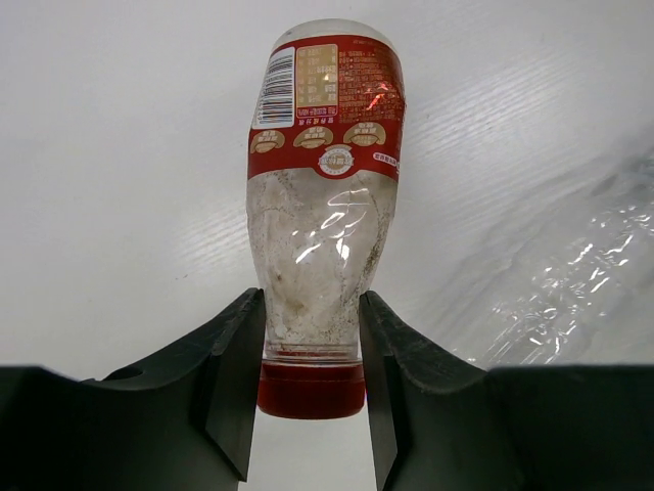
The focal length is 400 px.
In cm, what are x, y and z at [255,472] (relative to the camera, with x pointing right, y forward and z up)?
(-5.5, 29.8, -16.5)

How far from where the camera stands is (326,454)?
290 millimetres

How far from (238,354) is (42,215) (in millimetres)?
280

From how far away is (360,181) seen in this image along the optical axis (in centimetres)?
14.1

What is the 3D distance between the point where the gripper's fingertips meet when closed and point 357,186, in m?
0.04

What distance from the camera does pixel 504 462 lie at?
0.104ft

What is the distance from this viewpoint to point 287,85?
15.2 cm

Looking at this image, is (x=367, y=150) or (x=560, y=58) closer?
(x=367, y=150)

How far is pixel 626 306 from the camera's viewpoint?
0.848 ft

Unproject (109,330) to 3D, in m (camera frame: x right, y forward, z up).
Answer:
(-0.165, 0.298, -0.060)

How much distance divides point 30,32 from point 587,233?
40.8 centimetres

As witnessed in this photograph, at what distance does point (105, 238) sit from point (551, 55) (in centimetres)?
32.8

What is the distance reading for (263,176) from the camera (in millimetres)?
151

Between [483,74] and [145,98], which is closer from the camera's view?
[483,74]

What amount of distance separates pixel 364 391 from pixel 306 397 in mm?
21

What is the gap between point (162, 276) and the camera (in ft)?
0.95

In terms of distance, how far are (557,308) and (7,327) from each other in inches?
15.87

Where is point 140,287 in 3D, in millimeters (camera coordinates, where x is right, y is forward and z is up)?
(-139, 292, -27)

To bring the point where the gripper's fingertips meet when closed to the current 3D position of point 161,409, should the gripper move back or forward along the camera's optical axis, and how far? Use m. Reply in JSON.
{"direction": "back", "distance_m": 0.094}

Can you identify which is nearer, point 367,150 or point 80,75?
point 367,150

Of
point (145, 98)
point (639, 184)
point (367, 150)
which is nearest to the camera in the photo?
point (367, 150)

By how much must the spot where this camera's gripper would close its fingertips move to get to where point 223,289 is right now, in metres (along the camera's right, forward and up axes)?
(-0.070, 0.136, -0.011)

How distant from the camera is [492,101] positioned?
0.26 m

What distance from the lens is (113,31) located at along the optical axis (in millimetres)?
278

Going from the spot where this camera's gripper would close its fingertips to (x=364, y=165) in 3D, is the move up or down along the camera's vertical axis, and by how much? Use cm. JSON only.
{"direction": "up", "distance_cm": 4.7}

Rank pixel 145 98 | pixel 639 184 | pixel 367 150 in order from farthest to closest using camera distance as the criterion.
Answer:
pixel 145 98, pixel 639 184, pixel 367 150

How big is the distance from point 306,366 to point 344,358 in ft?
0.04
